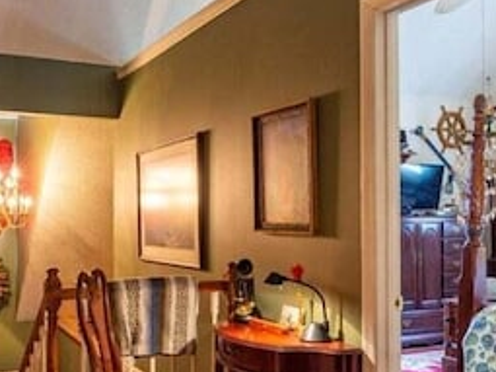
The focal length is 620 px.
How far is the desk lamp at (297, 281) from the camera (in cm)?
258.6
